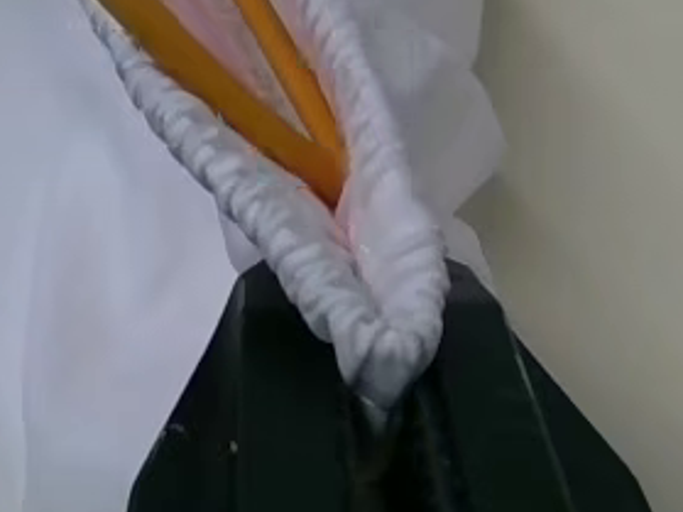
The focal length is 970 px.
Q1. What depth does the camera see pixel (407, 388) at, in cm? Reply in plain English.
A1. Relative to the camera, pixel (407, 388) sits at a depth of 7.0cm.

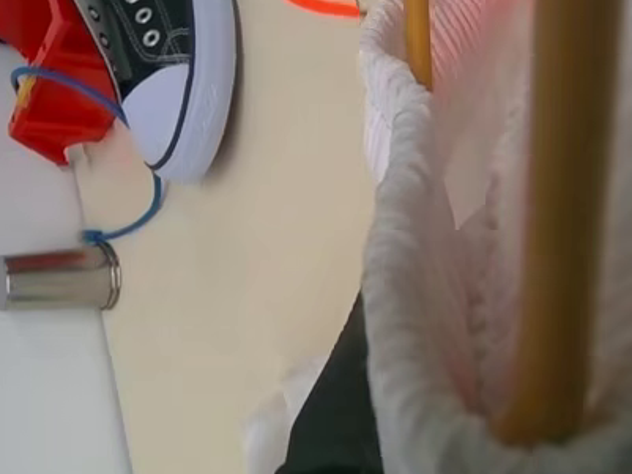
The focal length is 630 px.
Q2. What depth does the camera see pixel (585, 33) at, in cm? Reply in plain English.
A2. Relative to the camera, pixel (585, 33) sits at a depth of 6.2cm.

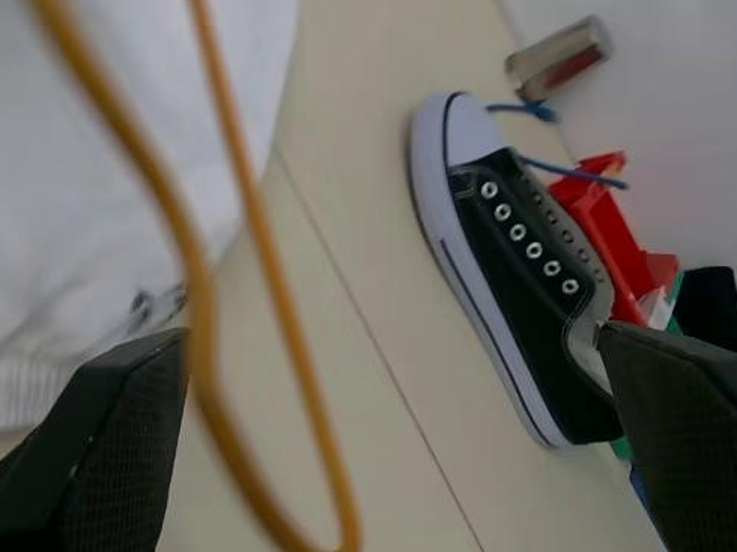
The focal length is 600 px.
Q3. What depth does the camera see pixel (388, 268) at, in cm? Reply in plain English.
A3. Relative to the camera, pixel (388, 268) sits at a depth of 37.5cm.

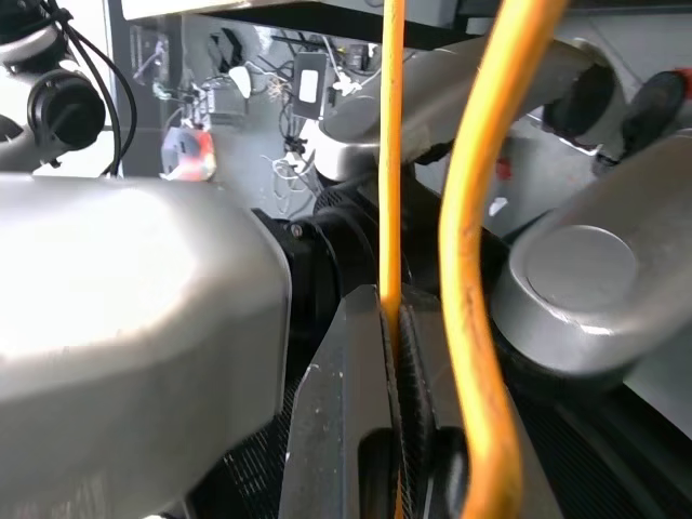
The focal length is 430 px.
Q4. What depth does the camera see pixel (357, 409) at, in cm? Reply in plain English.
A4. Relative to the camera, pixel (357, 409) sits at a depth of 6.2cm.

